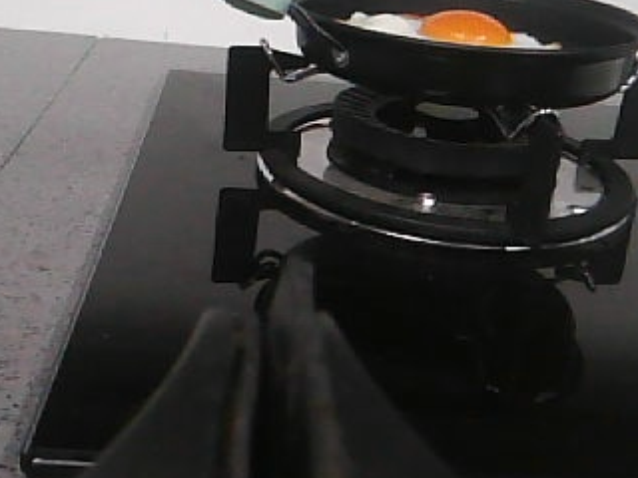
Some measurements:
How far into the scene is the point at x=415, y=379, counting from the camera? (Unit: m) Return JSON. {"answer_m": 0.310}
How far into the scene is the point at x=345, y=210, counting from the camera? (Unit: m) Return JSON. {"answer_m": 0.409}
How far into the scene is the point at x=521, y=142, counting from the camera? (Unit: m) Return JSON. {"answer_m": 0.418}
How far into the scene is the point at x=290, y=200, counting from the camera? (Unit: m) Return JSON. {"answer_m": 0.429}
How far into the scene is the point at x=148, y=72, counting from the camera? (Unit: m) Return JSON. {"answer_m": 0.633}
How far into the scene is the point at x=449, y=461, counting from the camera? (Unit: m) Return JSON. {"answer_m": 0.274}
